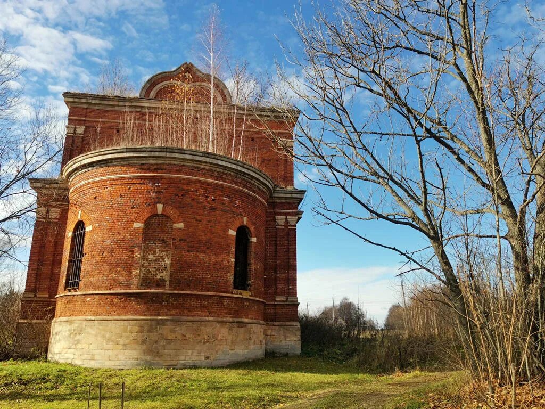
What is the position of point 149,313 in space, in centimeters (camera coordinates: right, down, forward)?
(-365, 324, 1276)

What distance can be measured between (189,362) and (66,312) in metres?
4.56

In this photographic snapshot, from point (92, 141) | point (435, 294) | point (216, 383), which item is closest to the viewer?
point (435, 294)

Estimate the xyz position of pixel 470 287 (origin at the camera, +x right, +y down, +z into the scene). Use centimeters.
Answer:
(327, 137, 709)

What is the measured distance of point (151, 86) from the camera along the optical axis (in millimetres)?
22062

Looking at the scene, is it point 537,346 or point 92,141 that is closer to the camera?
point 537,346

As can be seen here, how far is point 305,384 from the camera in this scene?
11.6 m

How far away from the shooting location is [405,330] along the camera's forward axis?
21703 mm

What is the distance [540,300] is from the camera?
7.35 metres

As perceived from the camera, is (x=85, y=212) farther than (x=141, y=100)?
No

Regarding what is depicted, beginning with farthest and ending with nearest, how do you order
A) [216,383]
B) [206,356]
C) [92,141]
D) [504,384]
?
[92,141]
[206,356]
[216,383]
[504,384]

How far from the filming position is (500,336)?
678 cm

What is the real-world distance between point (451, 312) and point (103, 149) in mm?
11487

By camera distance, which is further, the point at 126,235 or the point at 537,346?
the point at 126,235

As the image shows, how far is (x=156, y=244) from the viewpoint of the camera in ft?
44.2

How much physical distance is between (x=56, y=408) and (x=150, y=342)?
391 cm

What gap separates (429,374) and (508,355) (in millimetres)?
7494

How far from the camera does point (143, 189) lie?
45.4 ft

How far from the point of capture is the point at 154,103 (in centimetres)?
2142

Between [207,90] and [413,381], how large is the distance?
16818 millimetres

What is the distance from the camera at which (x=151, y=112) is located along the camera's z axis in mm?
21453

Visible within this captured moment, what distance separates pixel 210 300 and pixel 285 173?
9.13m

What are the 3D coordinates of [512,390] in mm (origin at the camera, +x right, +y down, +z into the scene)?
(3400, 2630, 6074)
